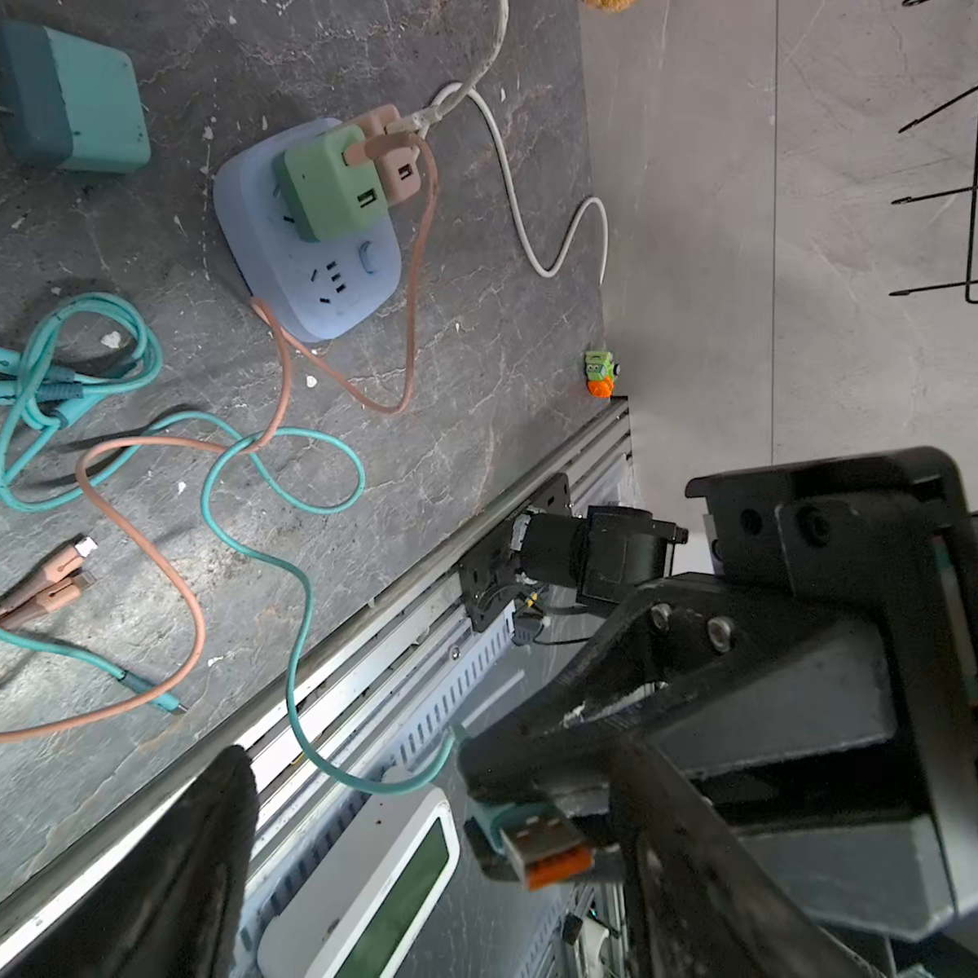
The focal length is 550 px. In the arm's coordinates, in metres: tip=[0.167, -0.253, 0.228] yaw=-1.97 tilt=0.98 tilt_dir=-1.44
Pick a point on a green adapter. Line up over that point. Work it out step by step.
Green adapter: pixel (334, 185)
Where the gripper would land: (38, 590)
Offset right in the picture ≈ 0.098 m
Offset up in the picture ≈ 0.166 m
Picture right, in the arm's axes = (cos(yaw), sin(yaw)) = (cos(-1.97), sin(-1.97)) = (-0.389, -0.921)
Picture up, in the arm's axes = (-sin(yaw), cos(yaw)) = (0.921, -0.389)
Move = offset right · picture right + offset up · picture up = 0.098 · (-0.389, -0.921) + 0.166 · (0.921, -0.389) = (0.115, -0.155) m
Goal = tip + move = (0.167, -0.253) + (0.115, -0.155) = (0.282, -0.408) m
Length of the move = √(0.115² + (-0.155)²) = 0.193 m
Lined up to begin with (within 0.02 m)? 0.193 ≥ 0.02, so no
